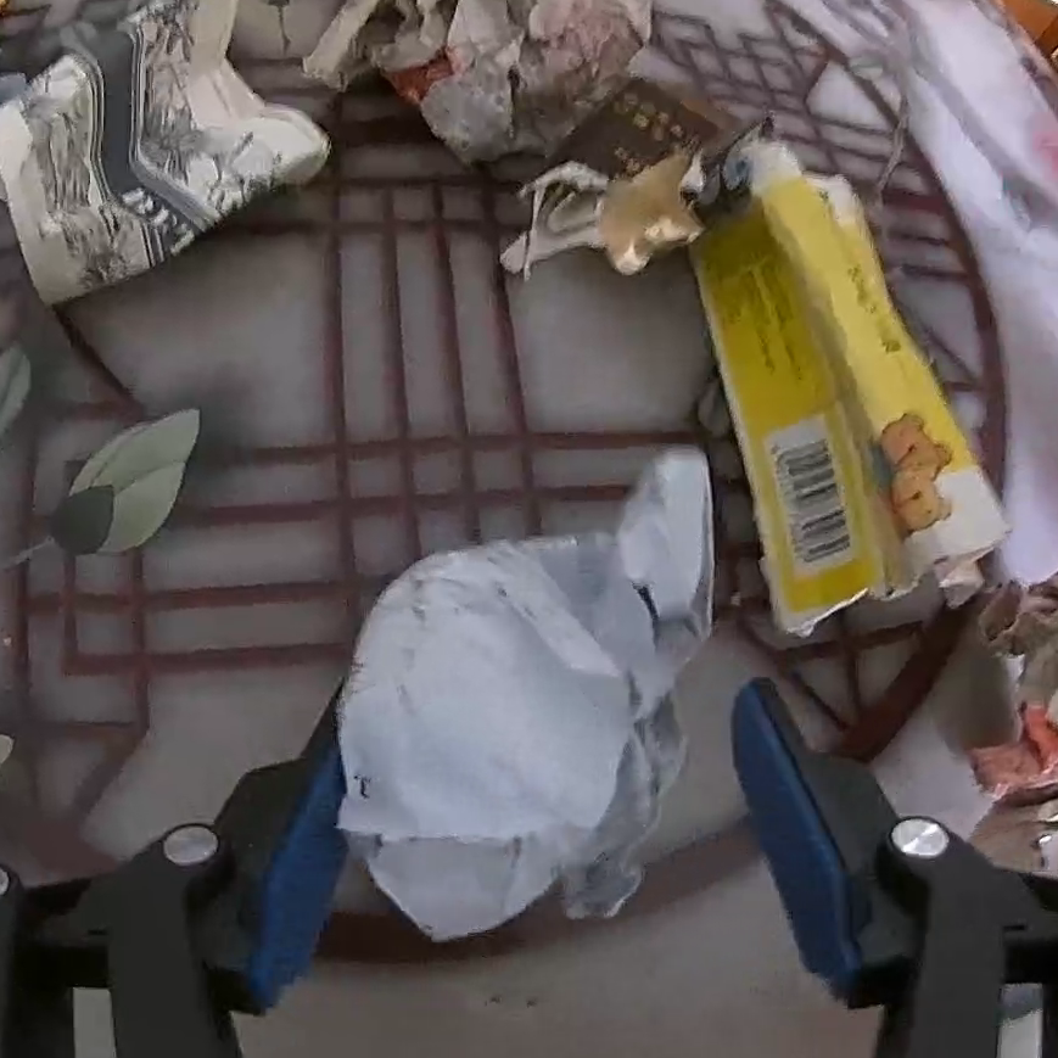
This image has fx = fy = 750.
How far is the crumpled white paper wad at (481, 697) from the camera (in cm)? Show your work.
Physical span ≈ 4.9 cm
Edges: (340, 699), (674, 695)
Span in the image = √((674 − 340)² + (699 − 695)²) = 334 px
Distance = focal length × physical span / span in the image = 750 × 4.9 / 334 = 11.0 cm
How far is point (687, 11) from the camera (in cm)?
26.3
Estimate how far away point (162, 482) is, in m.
0.151
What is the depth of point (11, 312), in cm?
15.1
